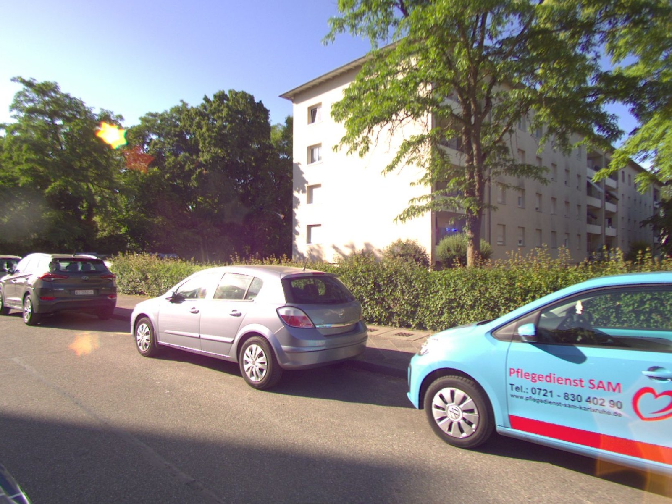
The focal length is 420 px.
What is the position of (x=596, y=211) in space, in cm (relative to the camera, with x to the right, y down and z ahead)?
(2806, -423, 4685)

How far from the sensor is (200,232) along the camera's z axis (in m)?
31.7

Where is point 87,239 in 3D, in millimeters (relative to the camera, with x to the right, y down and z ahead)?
(-17632, -878, 28771)

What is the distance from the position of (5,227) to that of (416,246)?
23657mm

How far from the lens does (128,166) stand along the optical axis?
1384 inches

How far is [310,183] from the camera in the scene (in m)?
29.5

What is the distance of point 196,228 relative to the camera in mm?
38740

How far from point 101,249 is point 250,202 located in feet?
44.6

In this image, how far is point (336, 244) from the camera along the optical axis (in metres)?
27.7

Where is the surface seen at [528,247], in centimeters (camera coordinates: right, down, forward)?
(1416, -34, 3181)

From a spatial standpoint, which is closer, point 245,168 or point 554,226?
point 554,226

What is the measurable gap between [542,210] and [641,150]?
1623 centimetres

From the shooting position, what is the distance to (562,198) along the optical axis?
122 ft

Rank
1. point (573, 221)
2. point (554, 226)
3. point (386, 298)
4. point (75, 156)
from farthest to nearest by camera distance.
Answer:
1. point (573, 221)
2. point (554, 226)
3. point (75, 156)
4. point (386, 298)

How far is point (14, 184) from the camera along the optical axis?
24.5 metres

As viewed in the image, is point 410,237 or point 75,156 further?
point 75,156

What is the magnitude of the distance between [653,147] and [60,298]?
70.5ft

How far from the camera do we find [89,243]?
2874 centimetres

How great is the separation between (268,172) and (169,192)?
28.8 ft

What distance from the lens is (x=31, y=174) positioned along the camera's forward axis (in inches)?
915

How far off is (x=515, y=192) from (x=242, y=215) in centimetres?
2846

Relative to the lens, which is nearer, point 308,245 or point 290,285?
point 290,285

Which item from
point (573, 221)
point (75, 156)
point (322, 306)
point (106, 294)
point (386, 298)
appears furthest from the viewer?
point (573, 221)
